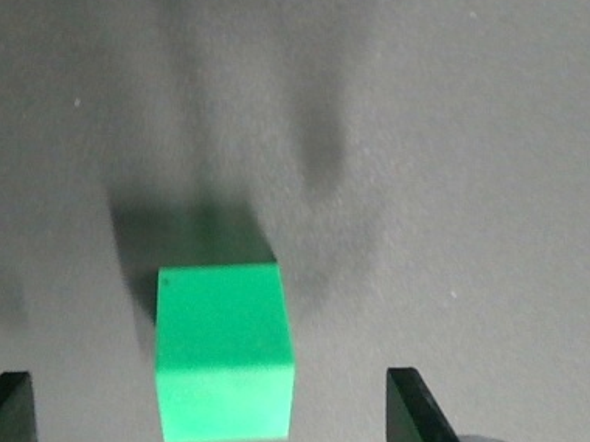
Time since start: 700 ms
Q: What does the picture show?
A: A bright green block sits on a plain grey surface, with dark gripper fingers at the bottom edge and shadows behind the block.
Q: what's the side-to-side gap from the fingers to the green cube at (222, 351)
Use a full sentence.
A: The lateral shift required before the jaws line up with the green cube at (222, 351) is 0.3 cm right.
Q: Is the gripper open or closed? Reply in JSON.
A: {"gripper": "open"}
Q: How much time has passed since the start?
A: 700 ms
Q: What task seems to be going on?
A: Probably picking up a block
